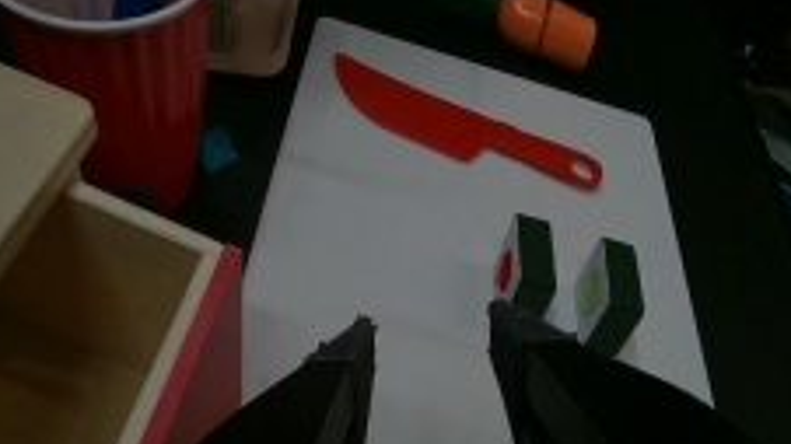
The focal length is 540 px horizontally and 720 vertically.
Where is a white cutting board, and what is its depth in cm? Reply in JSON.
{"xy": [383, 253], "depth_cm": 32.1}
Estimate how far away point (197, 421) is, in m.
0.177
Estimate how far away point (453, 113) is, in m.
0.390
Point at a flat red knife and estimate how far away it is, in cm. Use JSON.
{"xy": [449, 120], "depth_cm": 38.5}
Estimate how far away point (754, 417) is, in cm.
32.5
